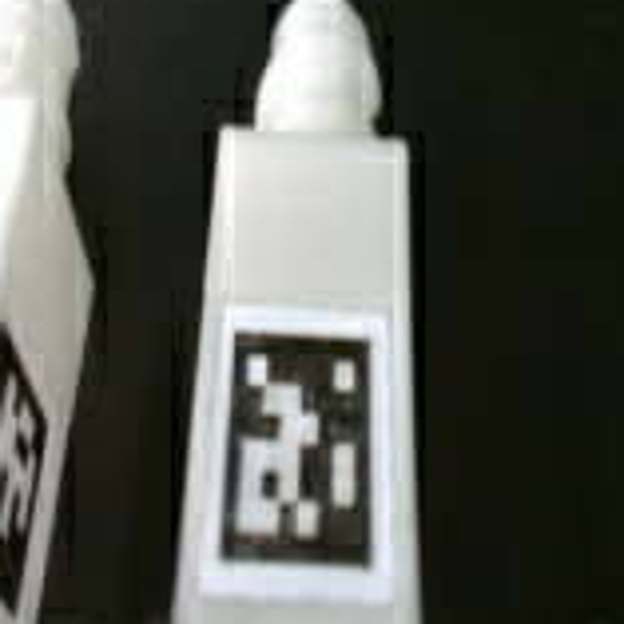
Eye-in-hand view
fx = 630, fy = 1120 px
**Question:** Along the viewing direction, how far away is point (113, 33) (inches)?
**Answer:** 5.9 inches

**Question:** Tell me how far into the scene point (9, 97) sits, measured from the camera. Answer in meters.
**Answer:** 0.101 meters

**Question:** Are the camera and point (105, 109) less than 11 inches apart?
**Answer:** yes

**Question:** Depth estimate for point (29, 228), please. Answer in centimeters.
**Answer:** 9.9 centimeters

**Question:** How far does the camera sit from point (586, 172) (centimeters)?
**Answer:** 13.6 centimeters

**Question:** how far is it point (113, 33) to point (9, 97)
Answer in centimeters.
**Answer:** 5.1 centimeters

